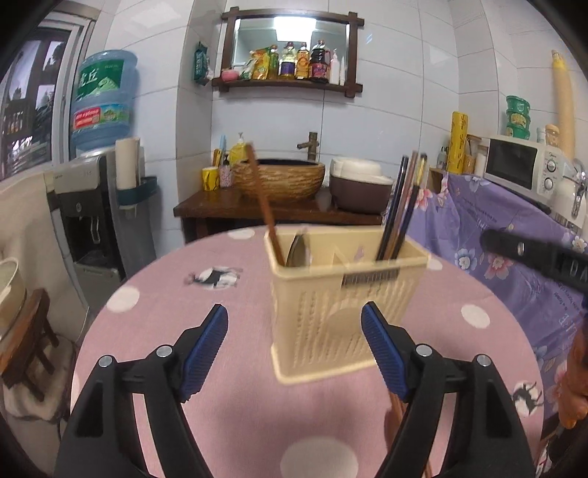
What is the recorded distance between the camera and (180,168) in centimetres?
79.0

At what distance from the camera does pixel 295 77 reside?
0.873 m

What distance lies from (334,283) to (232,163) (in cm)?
105.9

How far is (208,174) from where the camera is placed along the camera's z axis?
0.976 meters

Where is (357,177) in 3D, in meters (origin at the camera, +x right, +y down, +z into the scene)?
(0.210, -0.231, 0.707)

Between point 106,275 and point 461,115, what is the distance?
179.7 cm

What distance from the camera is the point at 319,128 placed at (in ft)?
3.478

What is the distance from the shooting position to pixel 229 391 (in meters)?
0.202

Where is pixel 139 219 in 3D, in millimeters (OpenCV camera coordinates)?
(-628, -111, 751)

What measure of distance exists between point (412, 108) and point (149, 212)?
146.7 centimetres

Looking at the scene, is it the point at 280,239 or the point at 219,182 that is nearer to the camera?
the point at 280,239

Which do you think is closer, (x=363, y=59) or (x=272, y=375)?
(x=272, y=375)

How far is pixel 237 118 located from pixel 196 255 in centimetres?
89.7

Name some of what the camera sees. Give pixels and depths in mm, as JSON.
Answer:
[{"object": "metal spoon bowl", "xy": [297, 250], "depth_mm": 206}]

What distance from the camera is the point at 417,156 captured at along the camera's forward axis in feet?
0.689

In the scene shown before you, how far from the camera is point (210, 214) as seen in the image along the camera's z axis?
30.54 inches

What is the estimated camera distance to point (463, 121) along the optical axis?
80.3cm

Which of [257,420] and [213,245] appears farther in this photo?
[213,245]
